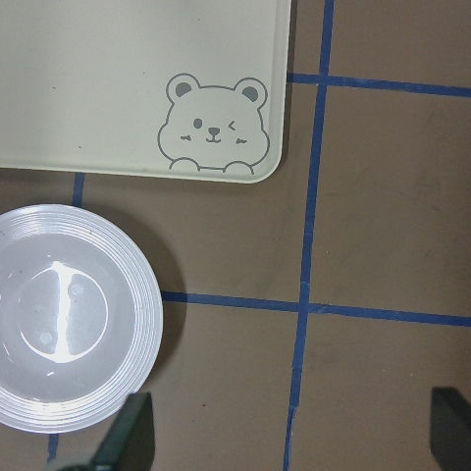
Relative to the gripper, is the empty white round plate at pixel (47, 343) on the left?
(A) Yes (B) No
(A) Yes
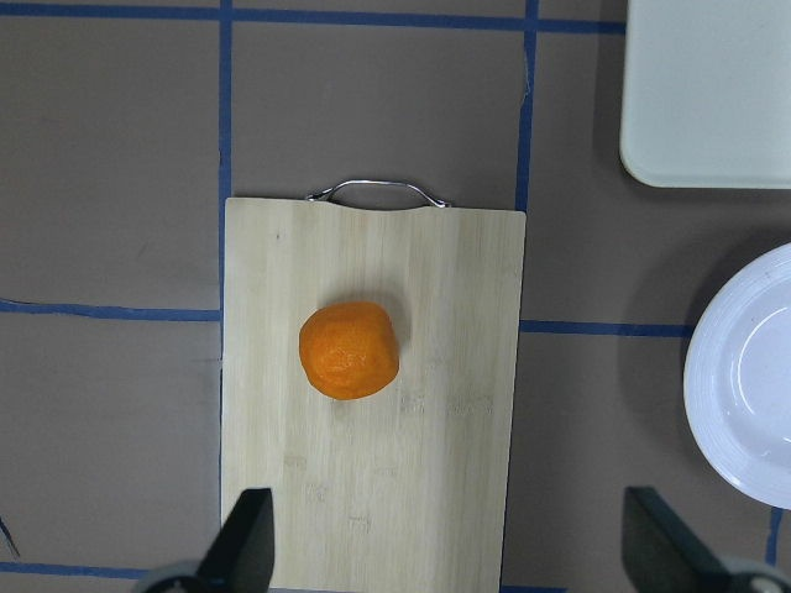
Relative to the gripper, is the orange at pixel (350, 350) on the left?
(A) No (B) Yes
(B) Yes
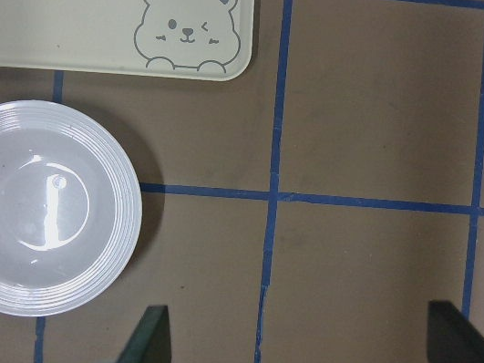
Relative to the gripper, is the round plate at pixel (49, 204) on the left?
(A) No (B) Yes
(B) Yes
